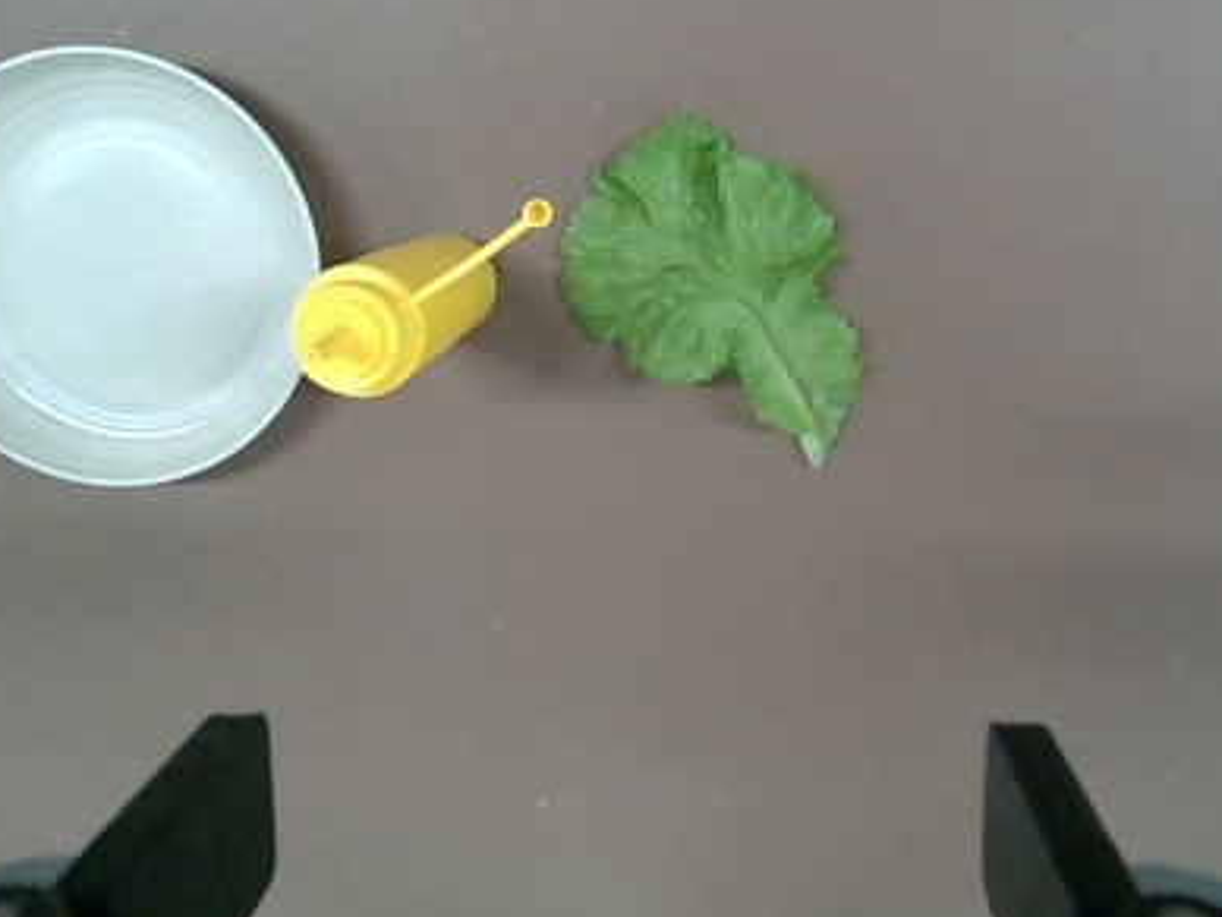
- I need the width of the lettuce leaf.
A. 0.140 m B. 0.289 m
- A. 0.140 m
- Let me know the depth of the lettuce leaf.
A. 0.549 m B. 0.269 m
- A. 0.549 m
